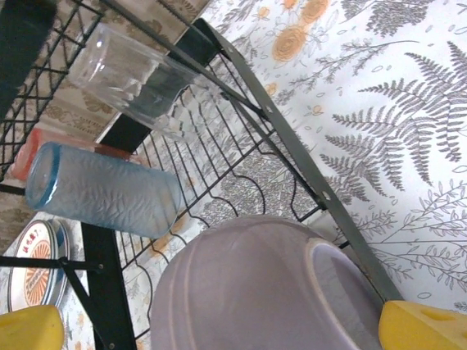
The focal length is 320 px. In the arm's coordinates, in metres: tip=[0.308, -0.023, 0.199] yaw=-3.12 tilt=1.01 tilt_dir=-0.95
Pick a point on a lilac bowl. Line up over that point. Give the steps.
Lilac bowl: pixel (264, 311)
Going straight down, the gripper lands at: (306, 314)
Gap right in the picture ≈ -0.014 m
Gap up in the picture ≈ 0.001 m
Picture right, in the arm's axes = (cos(yaw), sin(yaw)) = (cos(-3.12), sin(-3.12)) = (-1.000, -0.022)
Picture up, in the arm's axes = (-sin(yaw), cos(yaw)) = (0.022, -1.000)
Move = gap right · picture right + gap up · picture up = -0.014 · (-1.000, -0.022) + 0.001 · (0.022, -1.000) = (0.014, -0.001) m
Target = tip + move = (0.308, -0.023) + (0.014, -0.001) = (0.322, -0.024) m
Distance to move = √(0.014² + (-0.001)²) = 0.014 m
Lined up to begin with (within 0.02 m)? 0.014 < 0.02, so yes
